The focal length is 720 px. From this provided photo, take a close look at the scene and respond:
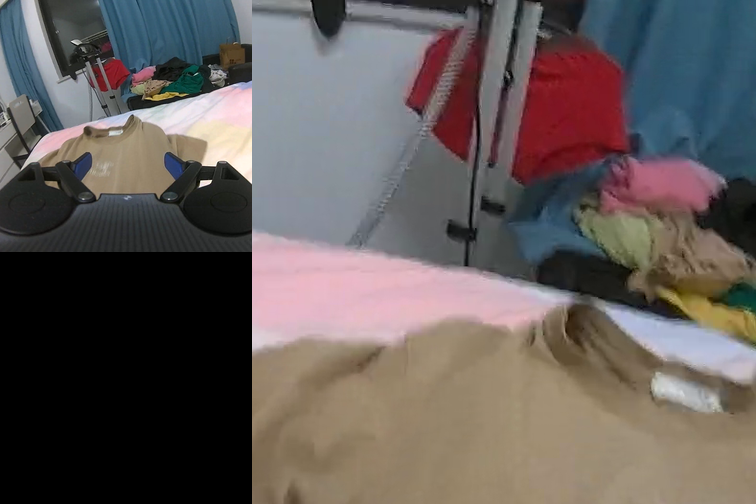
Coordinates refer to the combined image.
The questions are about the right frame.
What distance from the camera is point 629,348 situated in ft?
1.720

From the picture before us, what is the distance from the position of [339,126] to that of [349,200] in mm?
182

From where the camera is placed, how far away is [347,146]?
166.4 centimetres

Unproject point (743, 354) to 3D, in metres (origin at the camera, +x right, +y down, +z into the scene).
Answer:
(0.219, 0.087, 0.627)

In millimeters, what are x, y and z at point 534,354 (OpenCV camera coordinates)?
(21, 70, 486)

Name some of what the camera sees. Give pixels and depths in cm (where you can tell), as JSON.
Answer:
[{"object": "tan T-shirt", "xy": [501, 467], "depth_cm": 38.5}, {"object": "steamer stand", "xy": [501, 102]}]

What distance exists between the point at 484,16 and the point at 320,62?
647mm

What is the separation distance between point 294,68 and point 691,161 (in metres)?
0.929

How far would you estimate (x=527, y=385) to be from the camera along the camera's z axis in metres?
0.450

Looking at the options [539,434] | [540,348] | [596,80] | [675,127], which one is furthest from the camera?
[675,127]

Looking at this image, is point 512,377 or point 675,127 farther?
point 675,127

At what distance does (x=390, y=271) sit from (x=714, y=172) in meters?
1.198

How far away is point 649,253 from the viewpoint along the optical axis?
4.425 ft

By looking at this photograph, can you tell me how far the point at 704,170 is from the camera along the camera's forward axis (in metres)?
1.532

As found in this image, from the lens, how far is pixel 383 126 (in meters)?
1.656

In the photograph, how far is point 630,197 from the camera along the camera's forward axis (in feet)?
4.612

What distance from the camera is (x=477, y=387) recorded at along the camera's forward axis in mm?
443

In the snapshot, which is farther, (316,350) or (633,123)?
(633,123)
